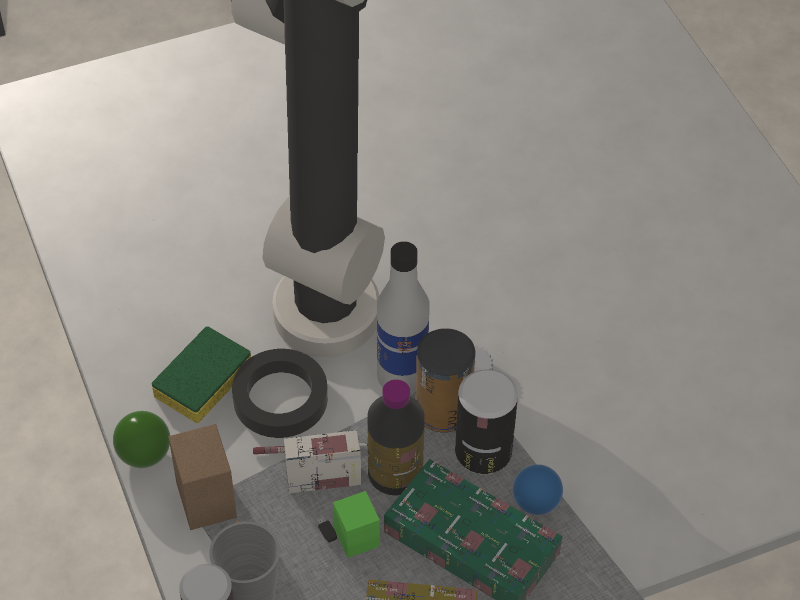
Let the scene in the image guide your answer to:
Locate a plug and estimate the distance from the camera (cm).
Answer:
[327,530], 198.0 cm

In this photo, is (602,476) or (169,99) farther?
(169,99)

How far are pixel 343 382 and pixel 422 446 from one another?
0.181m

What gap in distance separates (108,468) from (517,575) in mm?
1141

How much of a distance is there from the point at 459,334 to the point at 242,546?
0.344 meters

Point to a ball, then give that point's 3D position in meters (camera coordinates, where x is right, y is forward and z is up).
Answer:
(141, 439), at (-0.291, 1.994, -0.157)

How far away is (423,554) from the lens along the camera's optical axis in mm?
1966

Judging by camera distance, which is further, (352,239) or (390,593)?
(352,239)

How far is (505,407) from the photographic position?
194.6 cm

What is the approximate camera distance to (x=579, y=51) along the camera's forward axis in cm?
247.1

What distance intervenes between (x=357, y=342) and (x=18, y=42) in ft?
5.334

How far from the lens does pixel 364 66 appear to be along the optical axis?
8.037 feet

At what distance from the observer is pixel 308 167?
1.925 metres

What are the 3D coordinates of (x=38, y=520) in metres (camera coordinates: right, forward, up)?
(-0.575, 2.820, -0.351)

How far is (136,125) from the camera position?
237.7 centimetres

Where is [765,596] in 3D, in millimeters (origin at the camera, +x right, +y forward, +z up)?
(566, 2746, -459)

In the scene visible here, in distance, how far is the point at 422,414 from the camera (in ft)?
6.386

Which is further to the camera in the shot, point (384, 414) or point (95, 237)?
point (95, 237)

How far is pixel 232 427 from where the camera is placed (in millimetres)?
2077
